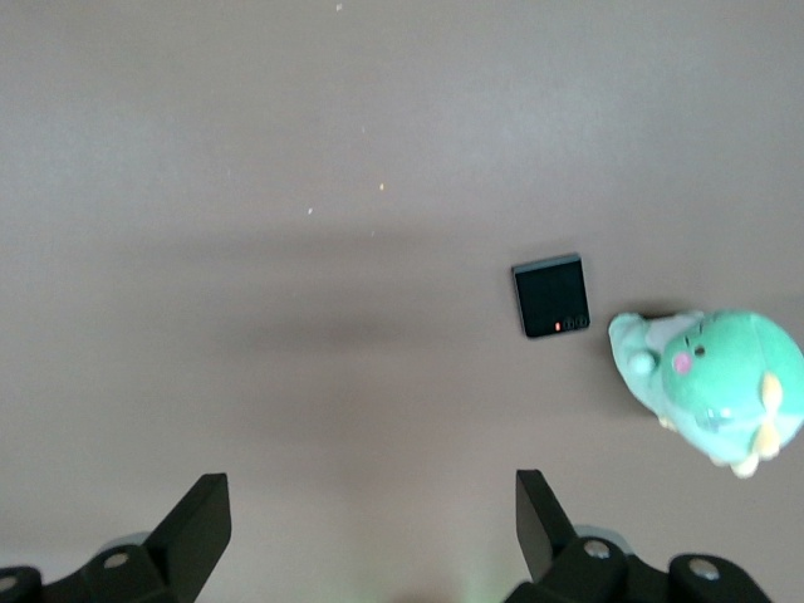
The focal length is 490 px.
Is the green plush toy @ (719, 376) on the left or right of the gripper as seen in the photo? Right!
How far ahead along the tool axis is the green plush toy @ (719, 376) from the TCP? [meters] 0.198 m from the fingertips.
